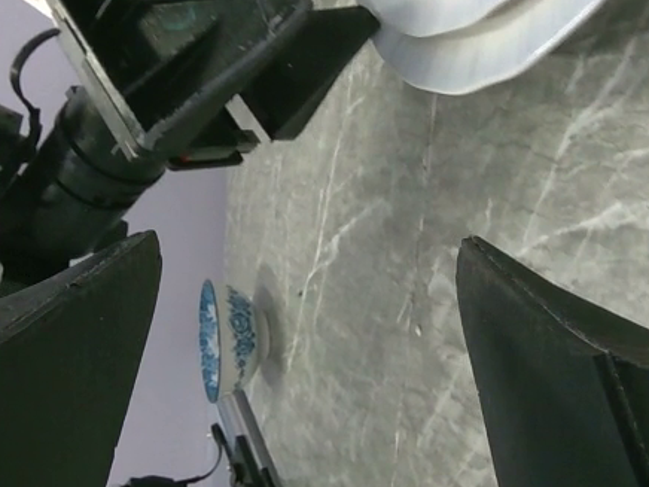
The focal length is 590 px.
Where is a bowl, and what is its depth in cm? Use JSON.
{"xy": [232, 326], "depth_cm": 53.8}
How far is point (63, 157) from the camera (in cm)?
28.2
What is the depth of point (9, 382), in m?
0.08
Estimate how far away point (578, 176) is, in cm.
20.2
